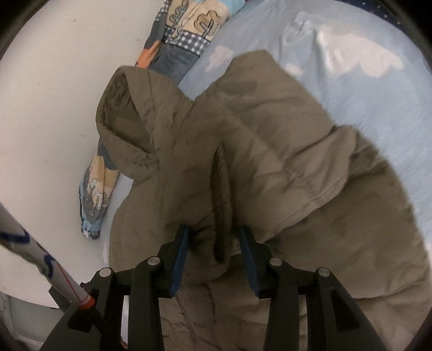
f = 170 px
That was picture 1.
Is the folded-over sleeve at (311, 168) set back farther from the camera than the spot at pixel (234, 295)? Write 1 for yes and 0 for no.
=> 0
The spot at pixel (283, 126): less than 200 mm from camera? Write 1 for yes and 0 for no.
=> 1
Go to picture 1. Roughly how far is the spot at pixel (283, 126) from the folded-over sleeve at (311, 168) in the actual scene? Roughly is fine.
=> ~40 mm
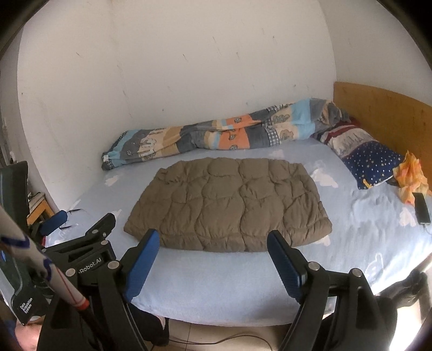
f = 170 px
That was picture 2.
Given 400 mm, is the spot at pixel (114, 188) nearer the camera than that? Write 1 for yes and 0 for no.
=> 0
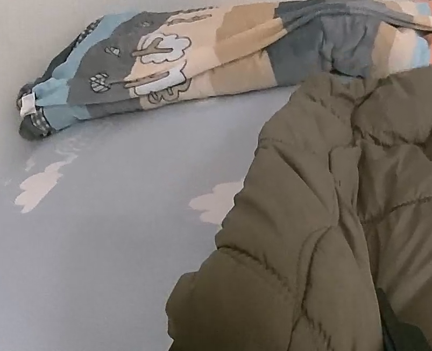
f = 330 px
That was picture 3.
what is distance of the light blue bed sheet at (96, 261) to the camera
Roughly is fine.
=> ~355 mm
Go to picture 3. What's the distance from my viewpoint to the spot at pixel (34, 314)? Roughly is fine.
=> ~316 mm
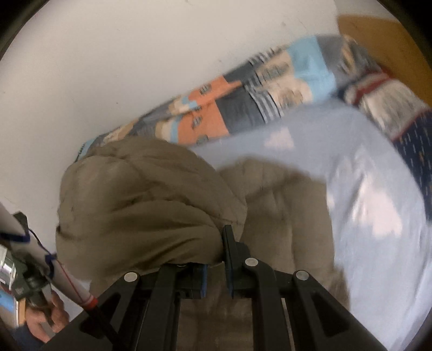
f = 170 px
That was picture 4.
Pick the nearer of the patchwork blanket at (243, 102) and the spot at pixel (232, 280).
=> the spot at pixel (232, 280)
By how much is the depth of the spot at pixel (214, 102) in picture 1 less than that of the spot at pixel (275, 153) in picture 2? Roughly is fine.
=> 628 mm
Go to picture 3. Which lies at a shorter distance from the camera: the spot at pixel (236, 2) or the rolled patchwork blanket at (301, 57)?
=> the rolled patchwork blanket at (301, 57)
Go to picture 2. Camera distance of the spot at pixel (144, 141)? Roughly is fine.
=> ~1060 mm
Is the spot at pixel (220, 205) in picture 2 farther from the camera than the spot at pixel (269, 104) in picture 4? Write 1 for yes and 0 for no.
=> 0
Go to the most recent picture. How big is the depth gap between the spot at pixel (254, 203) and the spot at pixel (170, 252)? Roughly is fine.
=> ~179 mm
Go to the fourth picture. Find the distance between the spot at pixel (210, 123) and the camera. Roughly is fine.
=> ~498 mm
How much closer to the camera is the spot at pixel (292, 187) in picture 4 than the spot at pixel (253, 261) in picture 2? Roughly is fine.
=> 111 mm
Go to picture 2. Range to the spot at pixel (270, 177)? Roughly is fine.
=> ~465 mm
